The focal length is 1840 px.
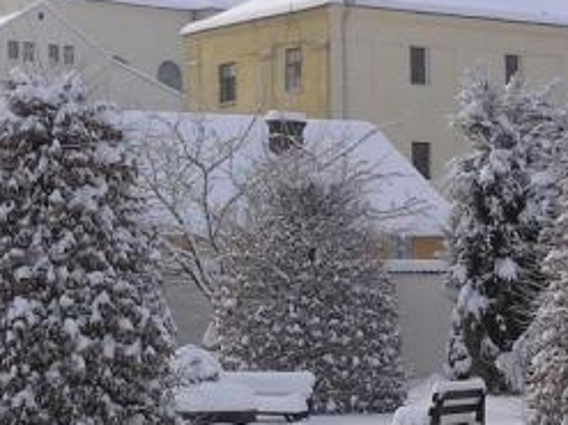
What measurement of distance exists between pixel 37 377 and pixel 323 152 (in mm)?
19322

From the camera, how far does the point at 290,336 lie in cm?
2560

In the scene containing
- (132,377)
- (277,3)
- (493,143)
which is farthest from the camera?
(277,3)

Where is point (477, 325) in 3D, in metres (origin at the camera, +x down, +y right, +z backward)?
(1.82, 3.12, -29.68)

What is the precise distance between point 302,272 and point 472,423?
19.5ft

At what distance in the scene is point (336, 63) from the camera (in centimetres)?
5358

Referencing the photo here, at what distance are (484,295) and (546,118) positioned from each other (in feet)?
10.0

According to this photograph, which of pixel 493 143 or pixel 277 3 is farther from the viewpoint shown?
pixel 277 3

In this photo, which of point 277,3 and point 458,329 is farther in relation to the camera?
point 277,3

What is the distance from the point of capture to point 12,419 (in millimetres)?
16052

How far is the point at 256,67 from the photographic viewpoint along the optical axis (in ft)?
183

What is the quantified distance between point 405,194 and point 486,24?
14.2 meters

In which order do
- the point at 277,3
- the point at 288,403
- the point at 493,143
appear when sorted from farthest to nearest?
the point at 277,3 > the point at 493,143 > the point at 288,403

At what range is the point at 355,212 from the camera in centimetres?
2674

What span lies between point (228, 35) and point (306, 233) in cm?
3175

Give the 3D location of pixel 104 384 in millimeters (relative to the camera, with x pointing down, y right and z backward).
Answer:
(1525, -1587, -16261)

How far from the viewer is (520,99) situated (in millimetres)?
29931

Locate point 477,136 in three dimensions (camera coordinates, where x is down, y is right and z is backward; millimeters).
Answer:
(-1225, 3124, -29846)

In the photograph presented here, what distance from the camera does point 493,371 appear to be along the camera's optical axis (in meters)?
29.7

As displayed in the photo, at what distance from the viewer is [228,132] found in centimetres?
4304

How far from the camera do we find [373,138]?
149 ft

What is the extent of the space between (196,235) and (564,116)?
24.2 ft

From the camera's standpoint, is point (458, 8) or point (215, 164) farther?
point (458, 8)
